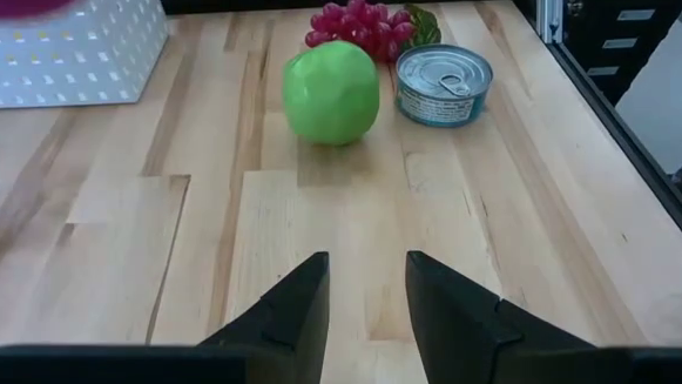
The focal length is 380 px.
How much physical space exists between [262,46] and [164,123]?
151 mm

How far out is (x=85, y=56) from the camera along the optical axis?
328 millimetres

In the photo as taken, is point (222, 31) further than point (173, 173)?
Yes

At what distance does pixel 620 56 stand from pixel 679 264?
0.427 metres

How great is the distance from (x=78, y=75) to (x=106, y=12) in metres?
0.064

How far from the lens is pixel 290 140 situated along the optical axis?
33.5 centimetres

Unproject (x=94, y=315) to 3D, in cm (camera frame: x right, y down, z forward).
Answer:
(-15.6, 7.8, 23.5)

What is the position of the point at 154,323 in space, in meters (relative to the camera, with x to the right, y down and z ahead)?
(-0.116, 0.082, 0.231)

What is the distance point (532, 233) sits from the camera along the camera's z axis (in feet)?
0.888

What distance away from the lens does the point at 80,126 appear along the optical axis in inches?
13.76

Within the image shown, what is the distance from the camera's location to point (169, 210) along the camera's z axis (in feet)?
0.943

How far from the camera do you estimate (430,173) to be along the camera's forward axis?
0.308 m

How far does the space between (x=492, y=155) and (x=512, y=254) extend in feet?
0.310

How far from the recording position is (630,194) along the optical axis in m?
0.292

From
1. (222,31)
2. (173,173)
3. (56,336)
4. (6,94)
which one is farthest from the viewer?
(222,31)

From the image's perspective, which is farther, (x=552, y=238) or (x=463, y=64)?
(x=463, y=64)

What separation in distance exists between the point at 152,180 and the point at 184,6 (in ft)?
0.940

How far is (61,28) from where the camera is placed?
308 mm

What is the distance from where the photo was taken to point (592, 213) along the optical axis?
28.1cm

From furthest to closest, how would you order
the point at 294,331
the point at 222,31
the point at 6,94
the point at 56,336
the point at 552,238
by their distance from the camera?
the point at 222,31 > the point at 6,94 > the point at 552,238 > the point at 56,336 > the point at 294,331

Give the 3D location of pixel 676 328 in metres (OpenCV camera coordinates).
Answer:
(0.201, 0.082, 0.227)

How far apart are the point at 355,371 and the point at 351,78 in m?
0.196

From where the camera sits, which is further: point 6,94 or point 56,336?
point 6,94
